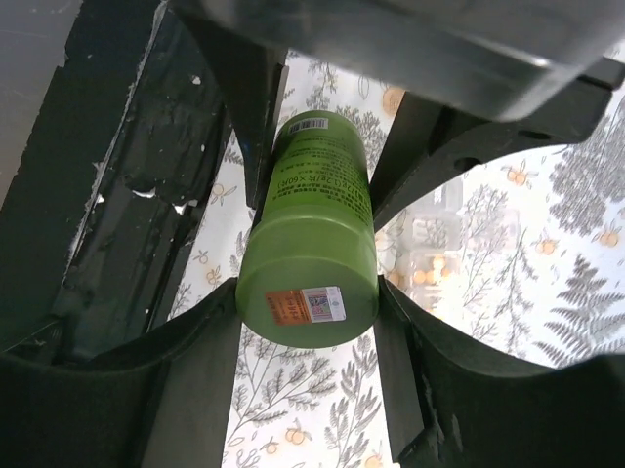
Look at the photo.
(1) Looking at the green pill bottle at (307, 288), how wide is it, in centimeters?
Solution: 4.3 cm
